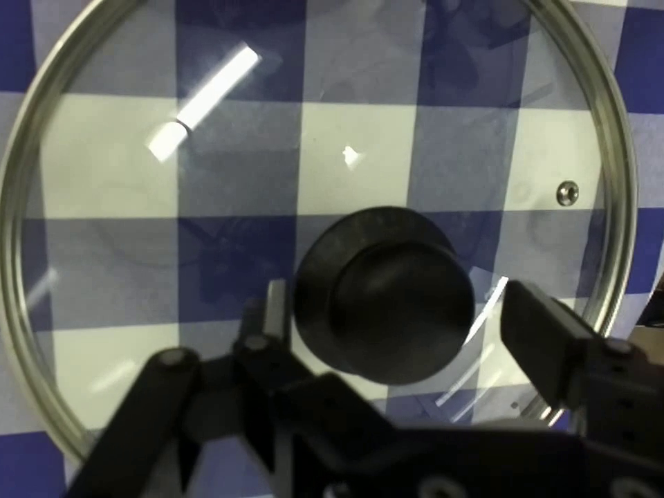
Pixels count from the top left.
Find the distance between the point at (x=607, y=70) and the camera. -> 20.4 centimetres
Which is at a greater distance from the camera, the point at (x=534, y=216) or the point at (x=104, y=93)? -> The point at (x=534, y=216)
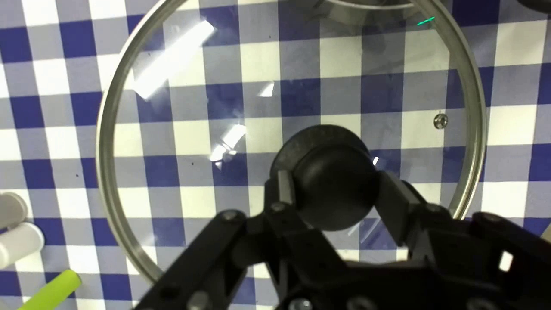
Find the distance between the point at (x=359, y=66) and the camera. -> 34.5 centimetres
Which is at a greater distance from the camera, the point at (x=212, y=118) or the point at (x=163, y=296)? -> The point at (x=212, y=118)
